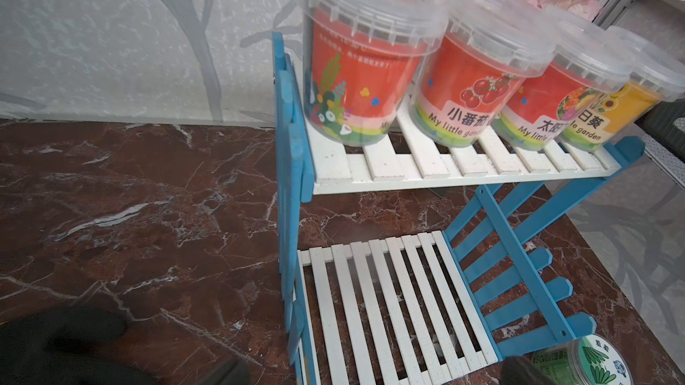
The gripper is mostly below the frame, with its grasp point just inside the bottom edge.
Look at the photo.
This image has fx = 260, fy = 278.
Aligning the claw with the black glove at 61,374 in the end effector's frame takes 29.6 centimetres left and 14.4 centimetres down.
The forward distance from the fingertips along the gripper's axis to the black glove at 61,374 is 9.9 centimetres.
